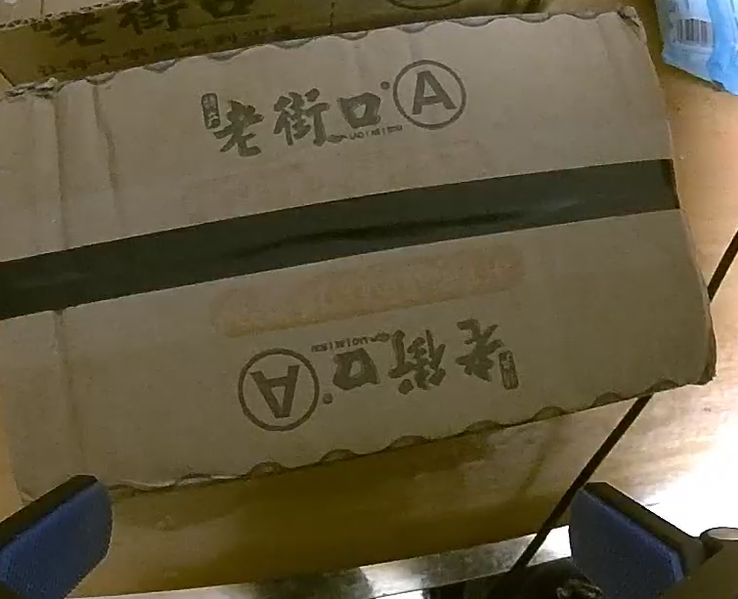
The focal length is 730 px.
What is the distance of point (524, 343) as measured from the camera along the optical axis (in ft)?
0.702

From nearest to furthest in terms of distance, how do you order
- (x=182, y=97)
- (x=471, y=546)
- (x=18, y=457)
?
(x=18, y=457) < (x=182, y=97) < (x=471, y=546)

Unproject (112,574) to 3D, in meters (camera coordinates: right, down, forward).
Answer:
(-0.105, 0.114, 0.272)

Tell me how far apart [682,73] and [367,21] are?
0.558 ft

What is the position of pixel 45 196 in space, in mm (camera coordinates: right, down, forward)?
(-99, -32, 205)

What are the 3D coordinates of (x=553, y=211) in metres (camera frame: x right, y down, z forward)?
(0.057, -0.027, 0.220)

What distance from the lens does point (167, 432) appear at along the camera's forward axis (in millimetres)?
199

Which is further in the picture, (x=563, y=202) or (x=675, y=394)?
(x=675, y=394)

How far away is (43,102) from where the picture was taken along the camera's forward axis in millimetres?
209

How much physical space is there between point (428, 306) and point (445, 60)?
79mm

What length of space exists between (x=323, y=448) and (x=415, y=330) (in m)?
0.043

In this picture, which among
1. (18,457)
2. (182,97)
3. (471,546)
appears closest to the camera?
(18,457)

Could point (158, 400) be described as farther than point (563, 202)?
No

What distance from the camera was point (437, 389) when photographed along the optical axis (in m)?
0.209

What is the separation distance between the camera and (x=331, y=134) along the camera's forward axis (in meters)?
0.216

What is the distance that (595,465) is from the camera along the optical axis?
296mm

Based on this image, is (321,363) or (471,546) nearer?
(321,363)

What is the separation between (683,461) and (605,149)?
16.0cm

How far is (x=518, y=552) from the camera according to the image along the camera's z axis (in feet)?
0.937

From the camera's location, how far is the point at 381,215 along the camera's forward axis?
21.4 cm

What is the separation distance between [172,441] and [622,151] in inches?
6.56

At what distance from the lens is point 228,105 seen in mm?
214

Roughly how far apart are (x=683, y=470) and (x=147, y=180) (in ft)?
0.842
